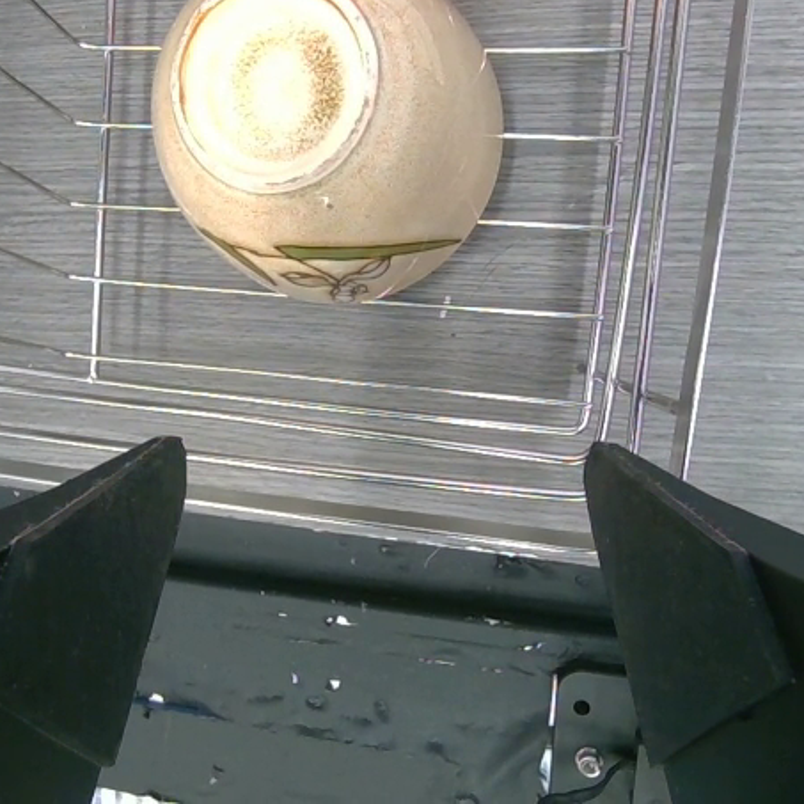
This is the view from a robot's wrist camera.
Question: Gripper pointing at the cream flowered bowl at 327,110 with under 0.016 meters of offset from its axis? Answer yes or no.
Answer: No.

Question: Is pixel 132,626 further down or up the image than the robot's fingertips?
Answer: Down.

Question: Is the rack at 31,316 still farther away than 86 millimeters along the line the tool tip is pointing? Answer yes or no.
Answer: Yes.

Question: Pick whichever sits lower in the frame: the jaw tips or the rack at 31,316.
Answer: The jaw tips.

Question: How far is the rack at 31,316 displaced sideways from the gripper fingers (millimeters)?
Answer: left 164

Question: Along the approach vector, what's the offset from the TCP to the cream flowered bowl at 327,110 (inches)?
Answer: 3.6

